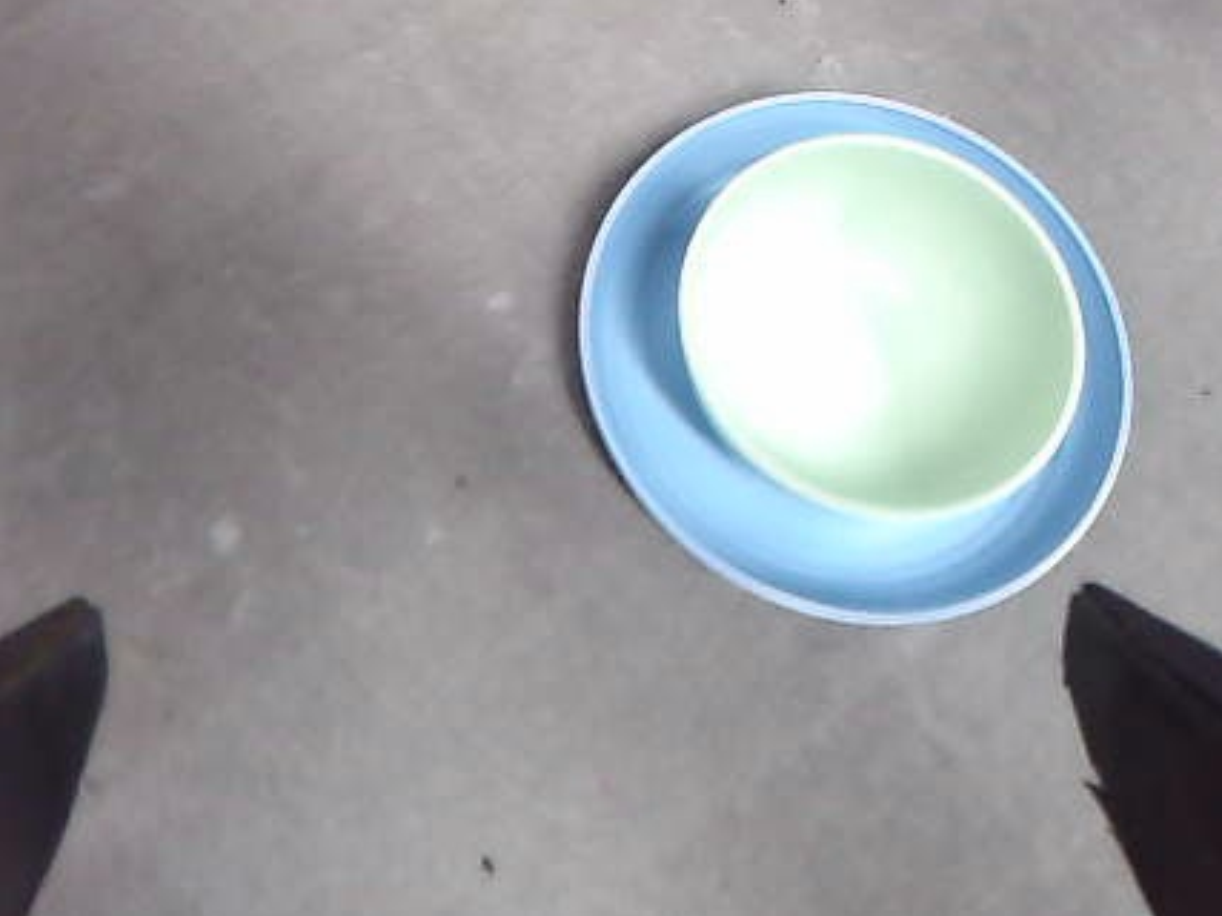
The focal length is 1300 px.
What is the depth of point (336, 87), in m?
0.502
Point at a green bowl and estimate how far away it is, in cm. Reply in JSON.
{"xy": [877, 307], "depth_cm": 49.3}
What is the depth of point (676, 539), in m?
0.454
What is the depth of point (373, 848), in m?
0.405
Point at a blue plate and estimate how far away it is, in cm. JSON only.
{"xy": [865, 571], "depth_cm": 44.8}
